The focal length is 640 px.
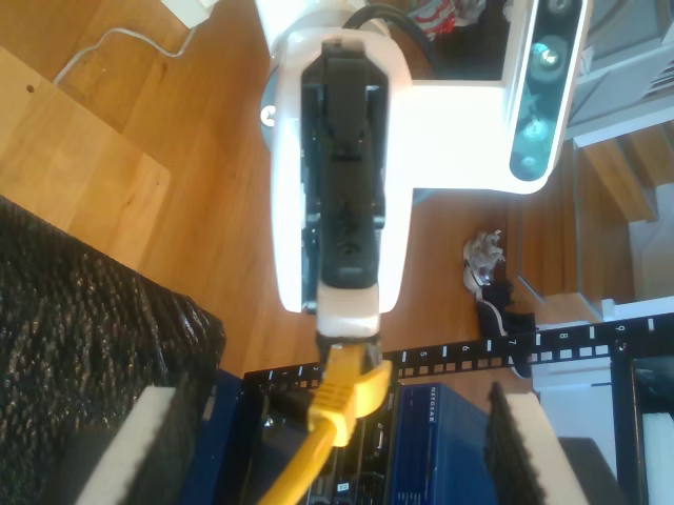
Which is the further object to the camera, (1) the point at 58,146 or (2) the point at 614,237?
(2) the point at 614,237

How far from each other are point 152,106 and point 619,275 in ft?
9.613

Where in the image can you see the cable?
(335,404)

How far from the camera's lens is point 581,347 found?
1.701ft

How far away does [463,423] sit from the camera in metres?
0.594

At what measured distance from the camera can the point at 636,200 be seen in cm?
410.6

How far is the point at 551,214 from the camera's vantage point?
3315 millimetres

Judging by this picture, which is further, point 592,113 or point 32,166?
point 592,113

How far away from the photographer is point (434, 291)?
2767 mm

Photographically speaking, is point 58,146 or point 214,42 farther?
point 214,42

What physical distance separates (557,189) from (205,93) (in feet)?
6.828

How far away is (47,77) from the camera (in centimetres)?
159.5

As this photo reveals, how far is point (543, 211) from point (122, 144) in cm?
291.4

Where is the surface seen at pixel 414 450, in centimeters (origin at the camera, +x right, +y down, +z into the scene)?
(6.0, 17.4, 55.7)

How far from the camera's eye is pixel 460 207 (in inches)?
123.37

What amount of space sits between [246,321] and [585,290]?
1.877 metres

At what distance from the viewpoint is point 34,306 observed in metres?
0.513

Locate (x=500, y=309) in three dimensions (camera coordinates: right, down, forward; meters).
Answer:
(0.747, 0.286, 3.078)
